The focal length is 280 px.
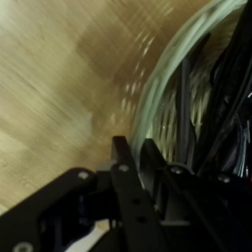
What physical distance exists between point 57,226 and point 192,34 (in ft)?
0.38

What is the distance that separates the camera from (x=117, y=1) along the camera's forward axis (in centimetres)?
16.9

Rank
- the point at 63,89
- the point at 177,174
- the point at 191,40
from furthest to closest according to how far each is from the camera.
the point at 63,89
the point at 191,40
the point at 177,174

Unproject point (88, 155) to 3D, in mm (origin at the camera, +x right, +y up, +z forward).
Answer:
(-29, -23, 210)

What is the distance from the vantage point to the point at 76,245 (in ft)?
0.79

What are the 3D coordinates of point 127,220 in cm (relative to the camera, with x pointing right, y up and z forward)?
(0.0, -2.9, 8.7)

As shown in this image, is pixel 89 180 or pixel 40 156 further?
pixel 40 156

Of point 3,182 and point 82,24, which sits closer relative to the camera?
point 82,24

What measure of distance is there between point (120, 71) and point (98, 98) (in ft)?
0.08

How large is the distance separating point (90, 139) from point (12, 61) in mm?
77

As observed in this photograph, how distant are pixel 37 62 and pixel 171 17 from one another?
0.09 meters

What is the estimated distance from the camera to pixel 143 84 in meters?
0.20

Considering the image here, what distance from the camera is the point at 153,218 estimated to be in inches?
3.55

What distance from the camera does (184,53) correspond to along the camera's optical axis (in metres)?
0.16

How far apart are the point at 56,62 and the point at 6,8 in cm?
4.2

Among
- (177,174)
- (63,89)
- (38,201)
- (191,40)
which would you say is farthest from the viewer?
(63,89)

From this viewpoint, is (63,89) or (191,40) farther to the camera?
(63,89)

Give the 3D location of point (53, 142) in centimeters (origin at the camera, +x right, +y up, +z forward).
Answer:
(-5.3, -1.2, 19.8)

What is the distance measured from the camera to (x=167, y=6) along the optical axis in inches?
6.96

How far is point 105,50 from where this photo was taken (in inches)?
7.07

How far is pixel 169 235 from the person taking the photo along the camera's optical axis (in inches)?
3.55

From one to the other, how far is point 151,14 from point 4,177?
0.504ft

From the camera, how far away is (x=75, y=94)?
0.19 m
